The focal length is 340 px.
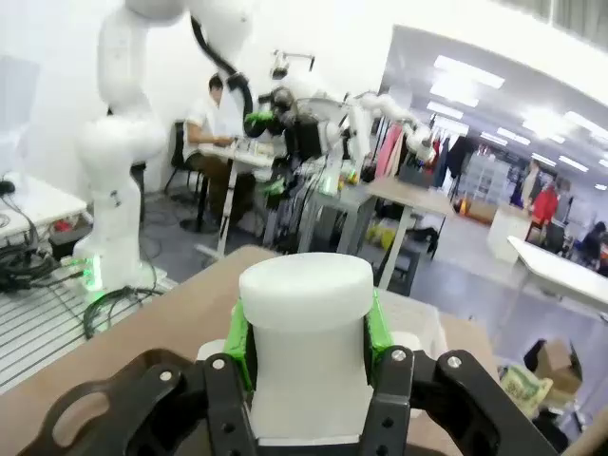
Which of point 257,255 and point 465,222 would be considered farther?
point 465,222

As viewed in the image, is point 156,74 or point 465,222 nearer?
point 156,74

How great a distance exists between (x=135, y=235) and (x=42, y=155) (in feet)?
7.89

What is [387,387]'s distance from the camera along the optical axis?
9.0 cm

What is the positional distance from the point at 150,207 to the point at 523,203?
570.8 cm

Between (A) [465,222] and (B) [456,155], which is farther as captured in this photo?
(A) [465,222]

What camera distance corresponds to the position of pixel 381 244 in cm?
387.1

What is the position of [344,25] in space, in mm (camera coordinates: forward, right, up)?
(3754, 500, 2671)

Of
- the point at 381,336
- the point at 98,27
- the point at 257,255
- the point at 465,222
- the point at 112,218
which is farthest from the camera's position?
the point at 465,222

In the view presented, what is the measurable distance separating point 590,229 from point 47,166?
787.9cm

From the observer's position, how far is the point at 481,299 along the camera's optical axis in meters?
3.21

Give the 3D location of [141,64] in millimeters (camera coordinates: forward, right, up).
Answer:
(596, -339, 359)

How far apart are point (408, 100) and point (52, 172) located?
18.827 feet

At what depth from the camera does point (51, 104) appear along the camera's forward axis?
210.8cm

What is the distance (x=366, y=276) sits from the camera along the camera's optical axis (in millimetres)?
126

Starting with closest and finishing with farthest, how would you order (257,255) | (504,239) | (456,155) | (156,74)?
(257,255)
(156,74)
(456,155)
(504,239)

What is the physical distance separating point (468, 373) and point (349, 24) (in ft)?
14.99

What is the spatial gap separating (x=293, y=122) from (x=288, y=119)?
0.034ft

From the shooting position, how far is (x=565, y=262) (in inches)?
66.65

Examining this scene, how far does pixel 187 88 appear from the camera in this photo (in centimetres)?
361.6

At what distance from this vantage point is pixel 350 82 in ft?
13.04

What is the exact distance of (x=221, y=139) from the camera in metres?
2.43

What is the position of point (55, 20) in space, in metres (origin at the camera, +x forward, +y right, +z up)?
(1.774, -1.952, 1.699)
